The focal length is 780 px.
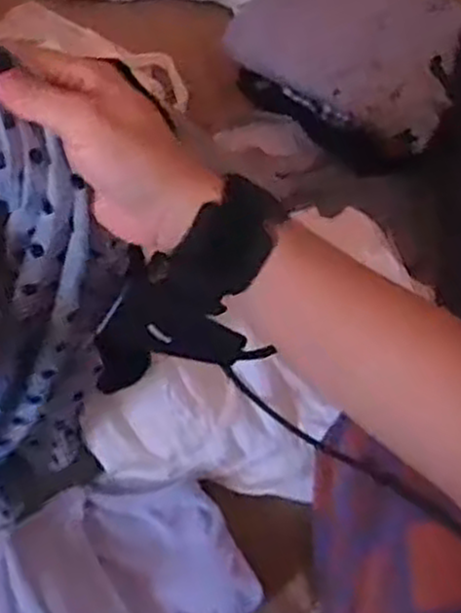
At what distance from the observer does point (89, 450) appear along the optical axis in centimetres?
62.4

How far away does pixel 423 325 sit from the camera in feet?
1.161

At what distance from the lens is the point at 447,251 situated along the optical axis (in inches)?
30.39

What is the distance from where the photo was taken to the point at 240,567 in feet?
1.946

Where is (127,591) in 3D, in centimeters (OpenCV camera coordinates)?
(-7.3, 19.6, 59.2)

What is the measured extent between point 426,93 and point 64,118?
0.520 metres

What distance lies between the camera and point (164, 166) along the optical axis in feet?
1.077

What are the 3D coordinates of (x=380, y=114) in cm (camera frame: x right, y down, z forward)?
(14.9, -19.2, 74.6)

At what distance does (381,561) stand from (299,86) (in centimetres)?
46.6

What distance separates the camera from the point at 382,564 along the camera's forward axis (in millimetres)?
535

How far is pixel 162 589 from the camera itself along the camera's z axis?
1.956 ft

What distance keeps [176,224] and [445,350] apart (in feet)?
0.432

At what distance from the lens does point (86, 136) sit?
322mm

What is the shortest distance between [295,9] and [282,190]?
20.3 cm

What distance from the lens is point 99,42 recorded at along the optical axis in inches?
34.89

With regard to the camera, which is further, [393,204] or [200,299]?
[393,204]

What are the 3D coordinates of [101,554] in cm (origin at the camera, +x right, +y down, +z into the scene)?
(-9.3, 17.5, 60.5)

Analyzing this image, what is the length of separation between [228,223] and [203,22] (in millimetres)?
704

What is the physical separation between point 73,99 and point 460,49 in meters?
0.552
